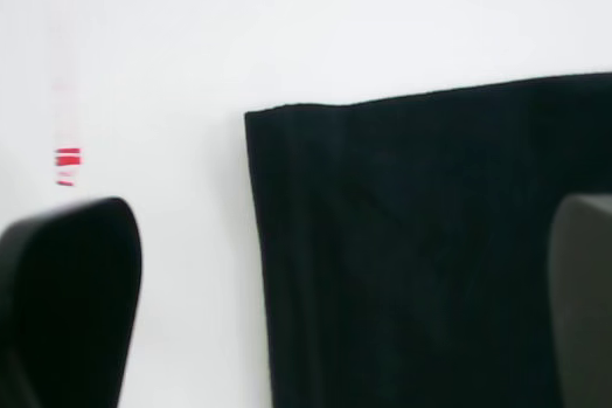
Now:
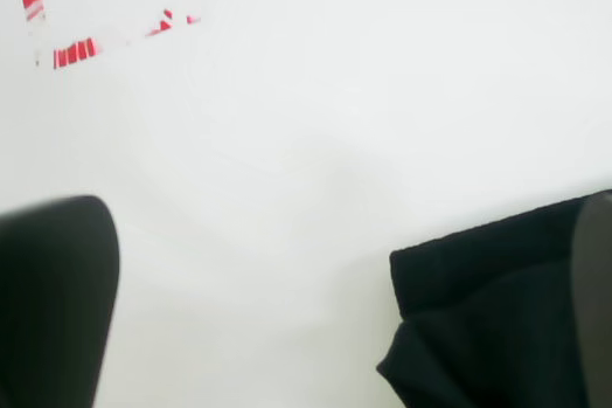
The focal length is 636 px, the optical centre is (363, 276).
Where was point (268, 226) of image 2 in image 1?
out of view
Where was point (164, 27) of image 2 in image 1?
hidden
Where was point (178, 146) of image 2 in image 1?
out of view
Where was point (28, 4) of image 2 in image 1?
out of view
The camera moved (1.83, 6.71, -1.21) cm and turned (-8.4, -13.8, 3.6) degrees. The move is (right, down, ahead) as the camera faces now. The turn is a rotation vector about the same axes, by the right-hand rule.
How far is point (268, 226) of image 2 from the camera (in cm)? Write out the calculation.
Match in image 1: out of view, so can't triangulate
Depth by eye ≈ 23.5 cm
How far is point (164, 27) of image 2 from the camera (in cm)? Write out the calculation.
Match in image 1: hidden, so can't triangulate
Depth by eye ≈ 24.9 cm
